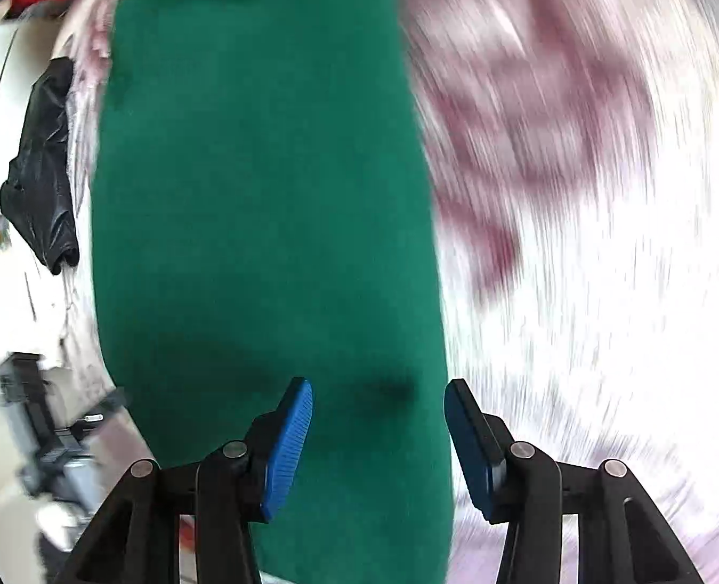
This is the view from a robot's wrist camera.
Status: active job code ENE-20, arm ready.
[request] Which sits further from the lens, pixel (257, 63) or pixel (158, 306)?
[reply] pixel (158, 306)
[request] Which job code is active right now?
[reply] ENE-20
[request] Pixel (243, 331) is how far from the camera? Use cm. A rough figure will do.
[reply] 14 cm
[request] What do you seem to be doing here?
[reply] I seem to be handling a piece of cloth, perhaps to fold or move it.
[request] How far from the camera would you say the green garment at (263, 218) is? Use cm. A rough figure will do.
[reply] 13 cm
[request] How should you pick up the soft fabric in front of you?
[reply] Pinch it gently near an edge and lift slowly so it doesn't bunch up or snag.
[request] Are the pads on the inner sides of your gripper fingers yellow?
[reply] No, they're blue.
